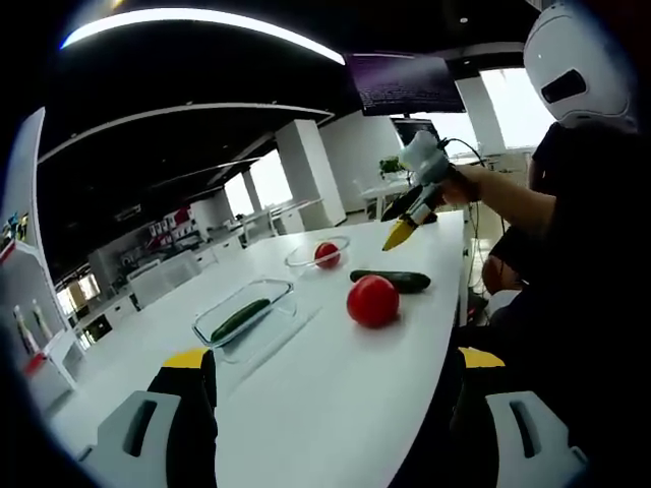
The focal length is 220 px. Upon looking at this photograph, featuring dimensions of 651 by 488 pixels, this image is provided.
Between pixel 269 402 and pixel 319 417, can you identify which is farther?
pixel 269 402

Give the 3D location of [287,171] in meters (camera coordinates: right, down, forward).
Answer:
(-0.973, -1.636, 4.340)

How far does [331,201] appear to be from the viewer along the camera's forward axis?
4.308 meters

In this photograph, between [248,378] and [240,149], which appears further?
[240,149]

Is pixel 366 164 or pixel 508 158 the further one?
pixel 366 164

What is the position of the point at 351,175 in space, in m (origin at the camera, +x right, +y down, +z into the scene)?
(0.444, -1.725, 4.928)

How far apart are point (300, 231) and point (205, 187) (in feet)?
13.286

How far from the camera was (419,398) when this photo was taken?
0.523 feet

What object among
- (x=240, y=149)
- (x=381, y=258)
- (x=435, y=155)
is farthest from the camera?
(x=240, y=149)

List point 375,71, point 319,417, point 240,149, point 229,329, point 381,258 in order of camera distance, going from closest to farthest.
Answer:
point 319,417 < point 229,329 < point 381,258 < point 375,71 < point 240,149

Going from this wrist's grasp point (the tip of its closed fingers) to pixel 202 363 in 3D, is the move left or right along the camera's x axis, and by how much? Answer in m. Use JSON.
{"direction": "left", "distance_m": 0.061}

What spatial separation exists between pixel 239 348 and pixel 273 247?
758 millimetres

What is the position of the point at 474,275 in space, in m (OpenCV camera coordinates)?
(1.168, 0.225, 1.489)

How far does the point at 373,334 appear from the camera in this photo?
27.4 cm

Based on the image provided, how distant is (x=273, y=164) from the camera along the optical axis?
16.673 ft

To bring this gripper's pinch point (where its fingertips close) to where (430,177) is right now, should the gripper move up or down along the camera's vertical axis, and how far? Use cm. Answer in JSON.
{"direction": "up", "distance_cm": 16.2}

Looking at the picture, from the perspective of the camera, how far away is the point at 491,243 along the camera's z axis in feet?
6.035

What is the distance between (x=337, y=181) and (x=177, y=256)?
4.655m

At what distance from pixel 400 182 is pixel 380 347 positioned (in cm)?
231.0

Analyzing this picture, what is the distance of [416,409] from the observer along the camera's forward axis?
148 mm

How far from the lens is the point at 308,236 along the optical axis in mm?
1019

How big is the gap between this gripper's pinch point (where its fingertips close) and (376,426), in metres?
0.124

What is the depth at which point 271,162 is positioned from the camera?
508.5cm

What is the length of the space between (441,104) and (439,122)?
11.712 ft

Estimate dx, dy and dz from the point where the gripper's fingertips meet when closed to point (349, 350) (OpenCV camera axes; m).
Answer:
(0.024, 0.085, 0.137)

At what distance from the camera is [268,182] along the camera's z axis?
5.273 meters

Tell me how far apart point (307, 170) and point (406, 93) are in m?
3.490
